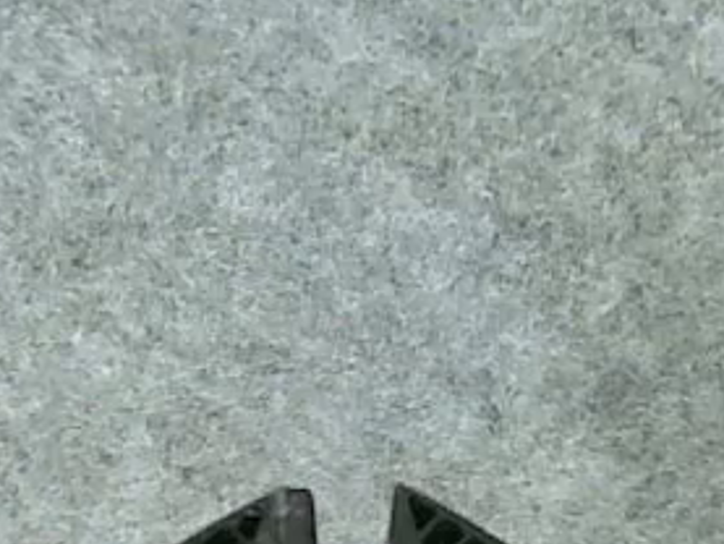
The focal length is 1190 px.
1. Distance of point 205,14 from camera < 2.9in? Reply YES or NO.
NO
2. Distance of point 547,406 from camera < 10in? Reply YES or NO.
YES
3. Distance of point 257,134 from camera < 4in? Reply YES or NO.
NO
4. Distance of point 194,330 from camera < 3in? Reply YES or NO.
NO
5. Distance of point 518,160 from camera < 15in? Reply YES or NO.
YES
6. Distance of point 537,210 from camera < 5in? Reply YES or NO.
NO
